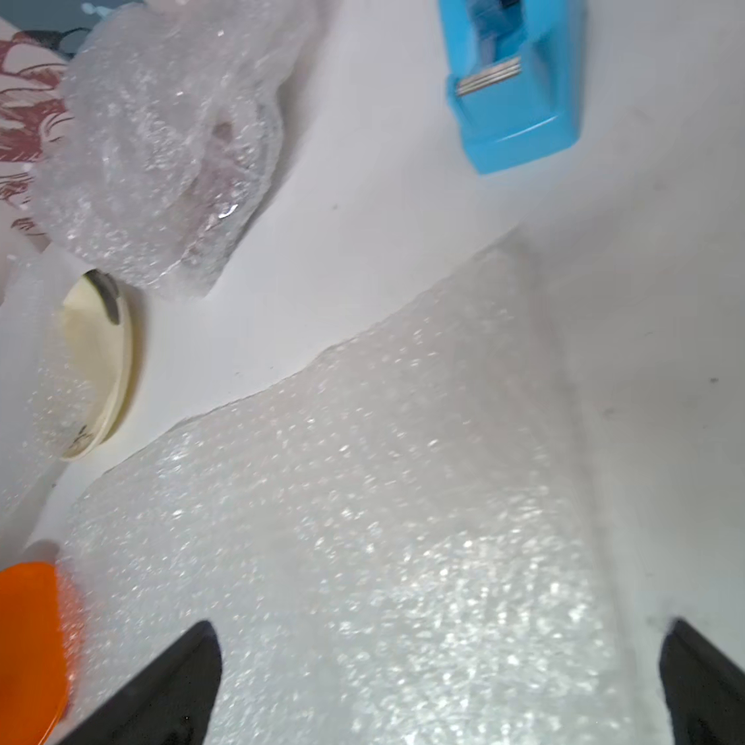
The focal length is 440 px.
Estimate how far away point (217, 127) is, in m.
0.252
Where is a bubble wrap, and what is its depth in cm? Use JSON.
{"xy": [151, 185], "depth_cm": 26.2}
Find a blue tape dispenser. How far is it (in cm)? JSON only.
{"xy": [521, 51], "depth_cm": 16.0}
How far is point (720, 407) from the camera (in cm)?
15.1
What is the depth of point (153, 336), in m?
0.350
